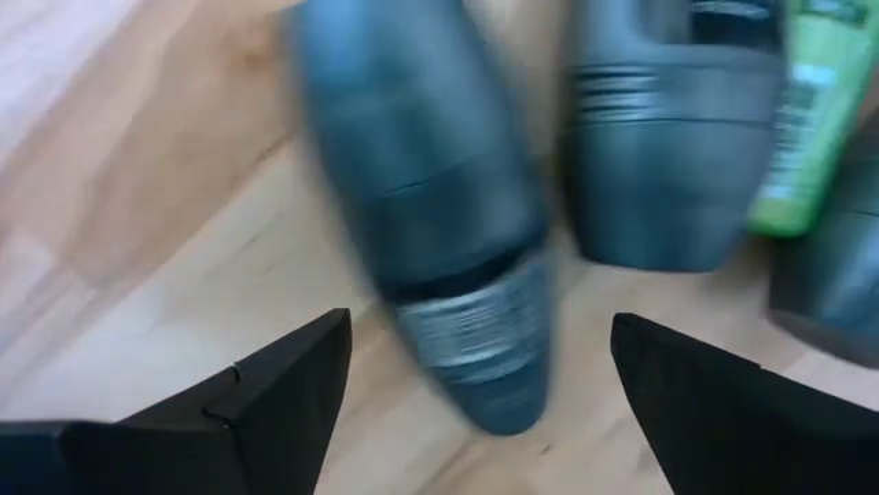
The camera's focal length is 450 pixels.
Q1. Does the bottle at pixel (676,69) lie closer than 3 centimetres to the tips of the claw?
[A] No [B] Yes
A1. [A]

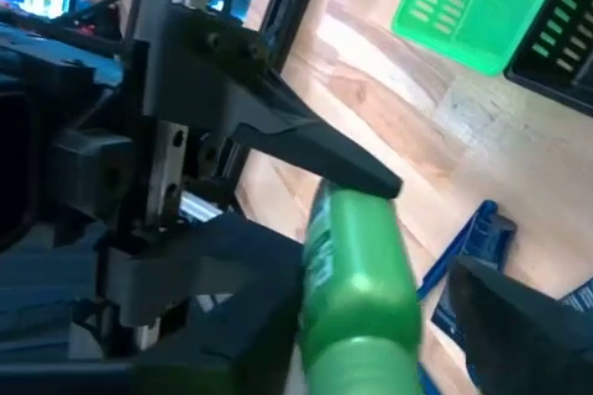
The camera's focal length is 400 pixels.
Q2. Does the green bottle lie closer than 5 centimetres to the tips of the claw?
[A] No [B] Yes
A2. [B]

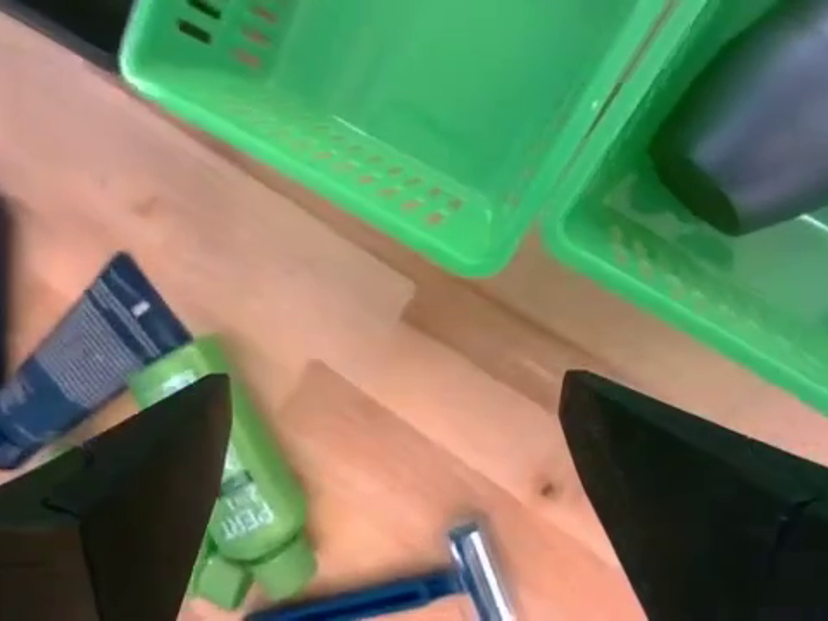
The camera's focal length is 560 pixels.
Q3. Does the bright green mini bottle at pixel (257,523) lie closer than 20 centimetres to the tips of the claw?
[A] No [B] Yes
A3. [B]

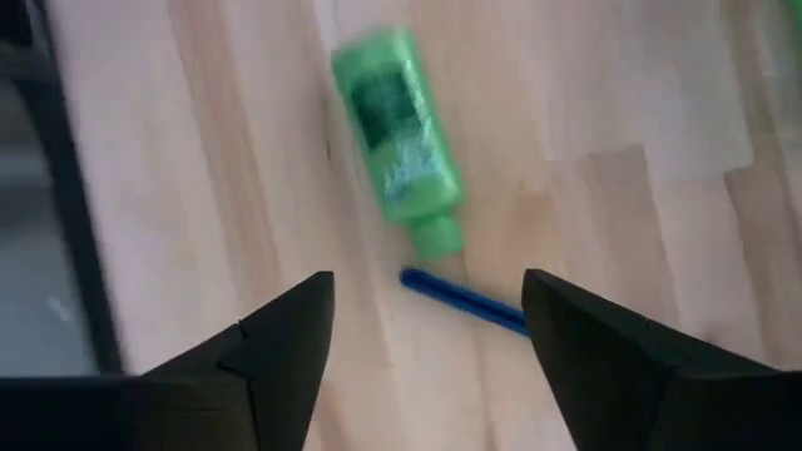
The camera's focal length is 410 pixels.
Q4. Does the green bottle at pixel (385,93) lie closer than 20 centimetres to the tips of the claw?
[A] Yes [B] No
A4. [A]

